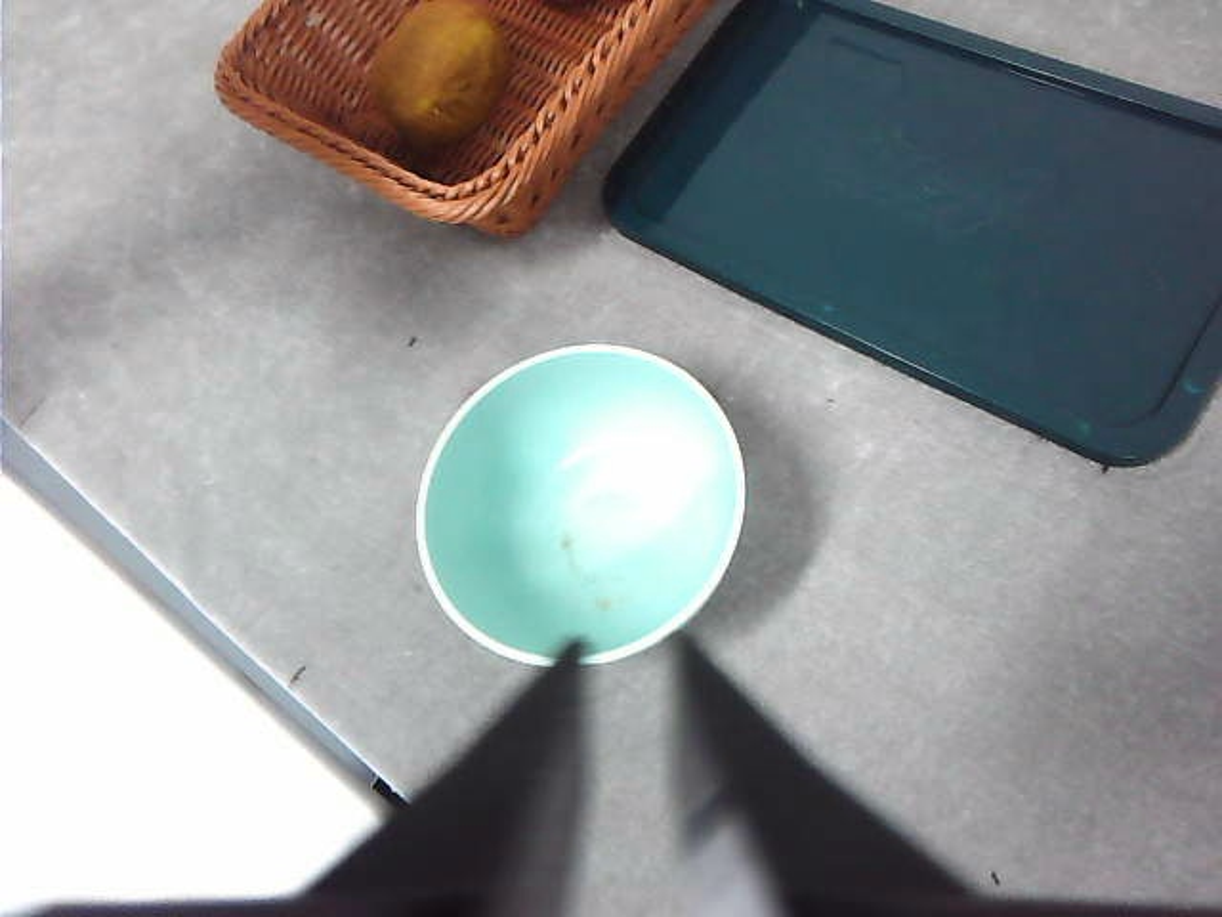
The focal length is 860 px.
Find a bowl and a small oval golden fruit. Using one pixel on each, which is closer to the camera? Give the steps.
Bowl: pixel (583, 501), depth: about 36.3 cm
Small oval golden fruit: pixel (440, 75), depth: about 40.0 cm
Comparison: 36.3 < 40.0
Answer: bowl
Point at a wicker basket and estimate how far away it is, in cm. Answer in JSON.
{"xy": [291, 71], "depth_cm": 44.3}
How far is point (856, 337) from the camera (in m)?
0.354
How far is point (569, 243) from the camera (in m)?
0.412
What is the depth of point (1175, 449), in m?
0.317
